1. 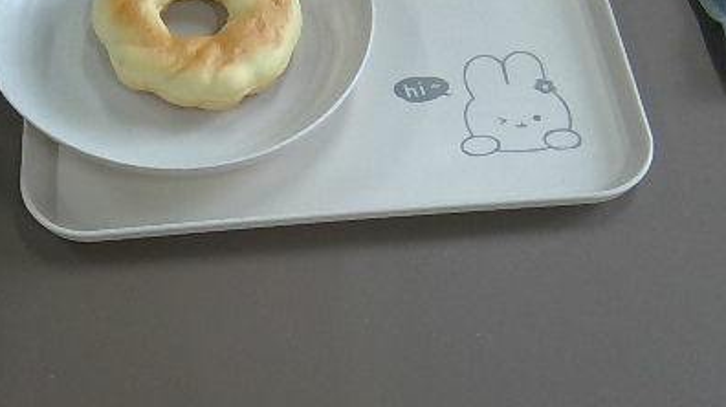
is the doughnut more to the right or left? Left
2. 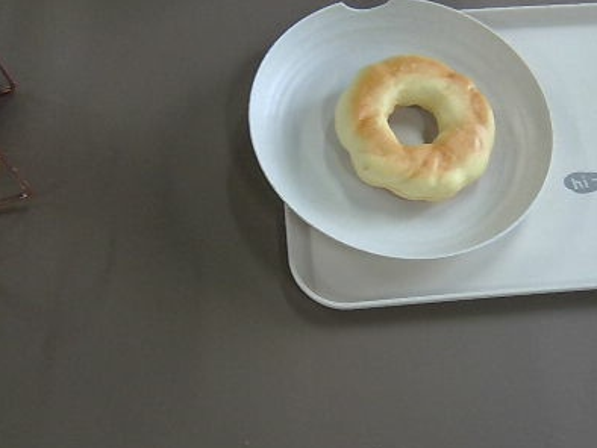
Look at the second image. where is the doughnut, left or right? Right
